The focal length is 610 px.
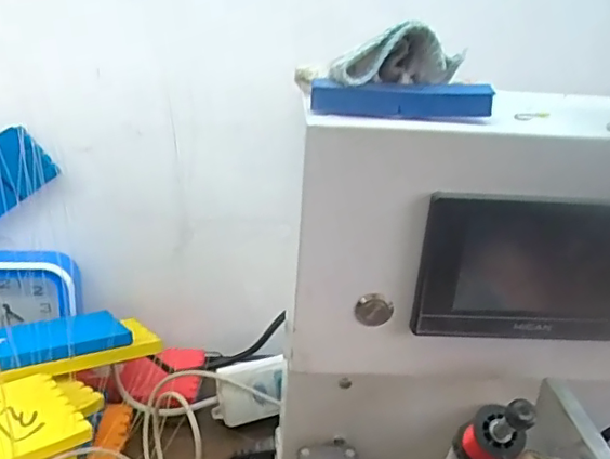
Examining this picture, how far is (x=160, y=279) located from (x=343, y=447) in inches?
11.71

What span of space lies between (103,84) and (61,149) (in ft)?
0.251

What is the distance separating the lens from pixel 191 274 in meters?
0.639

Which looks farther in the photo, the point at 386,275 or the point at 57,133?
the point at 57,133

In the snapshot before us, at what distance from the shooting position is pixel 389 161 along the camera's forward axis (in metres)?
0.302

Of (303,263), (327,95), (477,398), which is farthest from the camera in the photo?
(477,398)

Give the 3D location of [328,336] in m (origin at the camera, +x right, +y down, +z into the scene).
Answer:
(0.013, 0.061, 0.349)

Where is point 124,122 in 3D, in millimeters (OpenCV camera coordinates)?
(-171, -101, 576)

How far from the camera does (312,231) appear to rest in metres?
0.322

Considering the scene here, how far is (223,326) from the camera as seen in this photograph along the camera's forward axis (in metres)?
0.658

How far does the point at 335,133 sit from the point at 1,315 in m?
0.462

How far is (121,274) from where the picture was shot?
24.87 inches

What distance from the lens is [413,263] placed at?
13.09 inches

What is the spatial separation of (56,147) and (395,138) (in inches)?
15.75

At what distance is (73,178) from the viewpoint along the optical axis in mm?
591

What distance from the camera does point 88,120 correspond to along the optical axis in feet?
1.879

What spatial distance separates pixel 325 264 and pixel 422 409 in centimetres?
17.2

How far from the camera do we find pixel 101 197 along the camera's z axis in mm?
602

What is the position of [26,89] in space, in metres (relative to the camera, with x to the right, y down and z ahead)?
(-0.258, -0.130, 0.560)

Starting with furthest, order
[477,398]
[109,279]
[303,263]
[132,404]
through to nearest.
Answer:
[109,279]
[132,404]
[477,398]
[303,263]

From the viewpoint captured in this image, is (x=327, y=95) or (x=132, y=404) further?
(x=132, y=404)

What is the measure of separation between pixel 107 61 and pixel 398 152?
360 mm

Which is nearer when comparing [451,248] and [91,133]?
[451,248]
